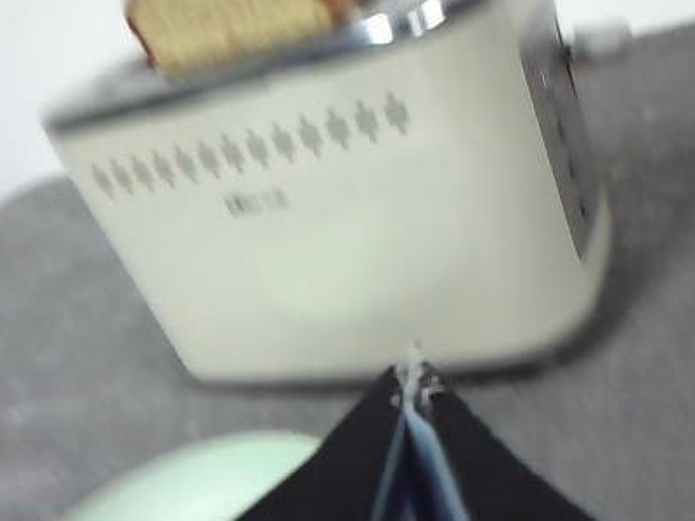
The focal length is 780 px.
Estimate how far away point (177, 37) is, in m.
0.36
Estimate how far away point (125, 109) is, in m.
0.35
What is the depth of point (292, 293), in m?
0.38
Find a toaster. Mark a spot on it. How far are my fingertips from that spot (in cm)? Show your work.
Where the fingertips would meet: at (410, 385), depth: about 13.4 cm
Toaster: at (368, 189), depth: about 33.2 cm
Ahead = object depth - fingertip depth = 33.2 - 13.4 = 19.8 cm
Right of the fingertips: about -1.8 cm
Down from the fingertips: about -4.5 cm
Distance = sqrt(ahead^2 + right^2 + down^2) = sqrt(19.8^2 + (-1.8)^2 + (-4.5)^2) = 20.4 cm
